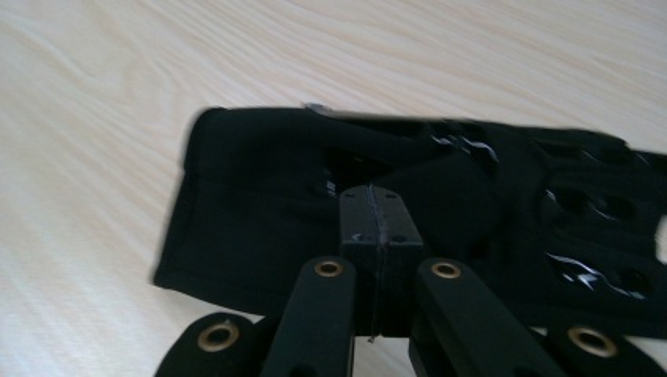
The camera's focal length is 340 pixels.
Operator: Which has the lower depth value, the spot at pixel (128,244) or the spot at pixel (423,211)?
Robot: The spot at pixel (423,211)
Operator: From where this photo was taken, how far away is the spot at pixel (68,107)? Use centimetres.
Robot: 17.7cm
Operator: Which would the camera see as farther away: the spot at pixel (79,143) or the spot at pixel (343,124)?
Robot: The spot at pixel (79,143)
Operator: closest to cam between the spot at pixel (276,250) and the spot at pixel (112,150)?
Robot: The spot at pixel (276,250)
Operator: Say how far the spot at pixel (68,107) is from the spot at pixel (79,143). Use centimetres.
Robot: 2.8cm
